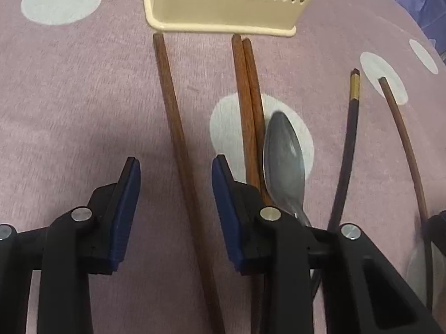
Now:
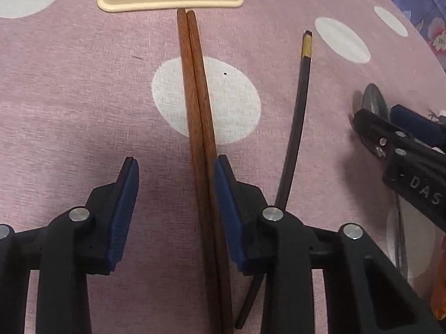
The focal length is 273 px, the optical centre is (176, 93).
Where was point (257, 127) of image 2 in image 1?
[310, 176]
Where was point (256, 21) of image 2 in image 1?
[308, 55]
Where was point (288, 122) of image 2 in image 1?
[337, 170]
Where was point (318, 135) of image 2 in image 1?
[361, 184]
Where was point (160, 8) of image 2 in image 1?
[214, 32]
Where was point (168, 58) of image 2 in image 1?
[226, 93]
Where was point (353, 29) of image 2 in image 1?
[393, 66]
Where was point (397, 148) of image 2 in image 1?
moved
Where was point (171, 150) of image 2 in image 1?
hidden
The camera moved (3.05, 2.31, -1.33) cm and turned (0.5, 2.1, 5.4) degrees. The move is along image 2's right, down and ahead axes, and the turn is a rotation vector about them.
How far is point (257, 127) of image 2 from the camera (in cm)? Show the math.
Same point in image 1: (310, 176)
Lens distortion: too large to triangulate
Depth by eye: about 16.3 cm
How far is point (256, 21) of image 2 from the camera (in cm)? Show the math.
Same point in image 1: (308, 55)
Lens distortion: too large to triangulate
Depth by eye: about 23.3 cm
